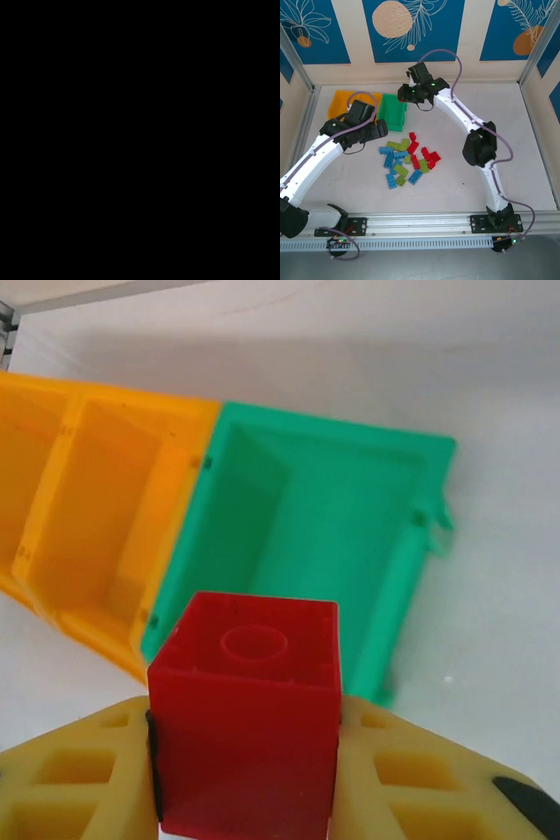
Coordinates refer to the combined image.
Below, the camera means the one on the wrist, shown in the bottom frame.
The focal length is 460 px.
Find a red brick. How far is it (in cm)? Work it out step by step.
Pixel: (245, 713)
Endpoints: (151, 715), (340, 715)
Size in pixels = 340 - 151 = 189 px
Physical size ≈ 3.1 cm
Distance from the camera = focal length × physical size / size in pixels = 460 × 3.1 / 189 = 7.5 cm
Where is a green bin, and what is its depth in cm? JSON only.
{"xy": [333, 437], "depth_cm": 21.1}
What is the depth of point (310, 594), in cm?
28.3
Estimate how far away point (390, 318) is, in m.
0.29
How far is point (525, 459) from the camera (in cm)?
23.7
